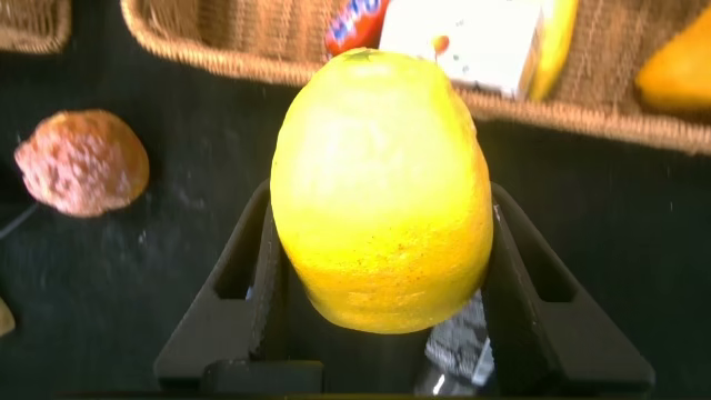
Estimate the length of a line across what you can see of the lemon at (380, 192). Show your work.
Actual size ≈ 8.2 cm
Edges: (375, 51), (386, 334)
Apparent size = √((386 - 375)² + (334 - 51)²) = 283 px
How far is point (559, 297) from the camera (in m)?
0.091
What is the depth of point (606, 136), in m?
0.244
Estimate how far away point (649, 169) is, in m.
0.245
